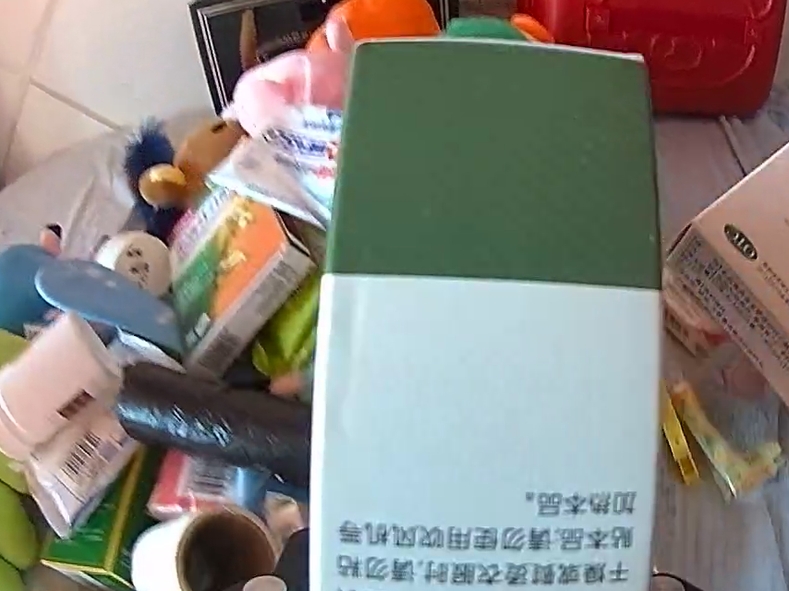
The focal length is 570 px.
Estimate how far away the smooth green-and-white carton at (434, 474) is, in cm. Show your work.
True size ≈ 4.0 cm
Endpoints: (311, 471), (655, 481)
Size in pixels = √((655 − 311)² + (481 − 471)²) = 344 px
Distance = focal length × true size / size in pixels = 570 × 4.0 / 344 = 6.6 cm
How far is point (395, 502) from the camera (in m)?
0.061
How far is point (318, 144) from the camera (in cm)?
27.7
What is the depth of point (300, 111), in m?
0.288
